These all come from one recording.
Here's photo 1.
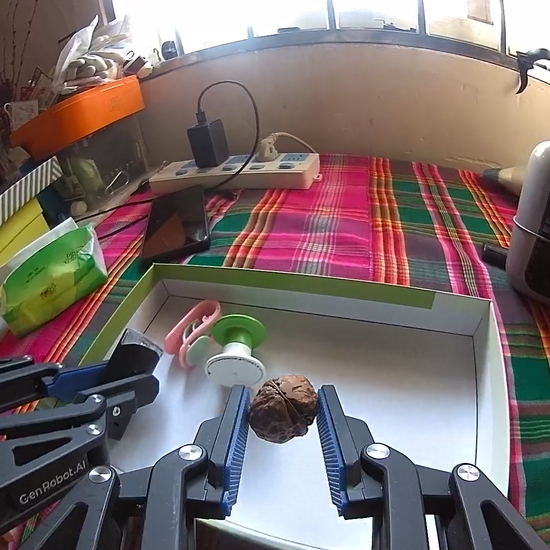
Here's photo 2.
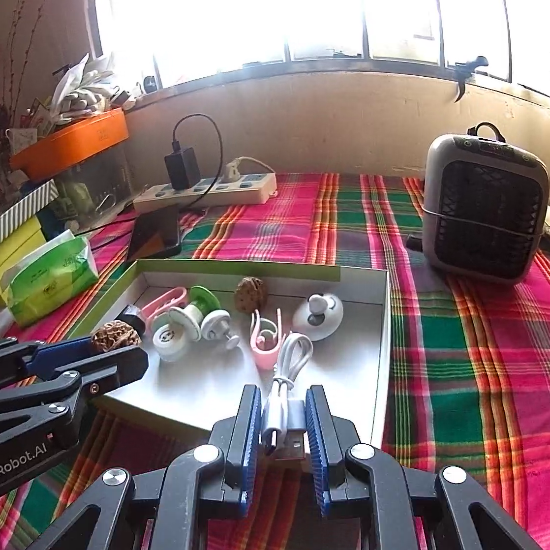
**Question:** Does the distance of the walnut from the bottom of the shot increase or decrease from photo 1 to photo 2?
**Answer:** increase

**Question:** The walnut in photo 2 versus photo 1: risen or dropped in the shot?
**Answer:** risen

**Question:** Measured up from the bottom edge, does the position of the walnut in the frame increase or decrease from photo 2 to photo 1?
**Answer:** decrease

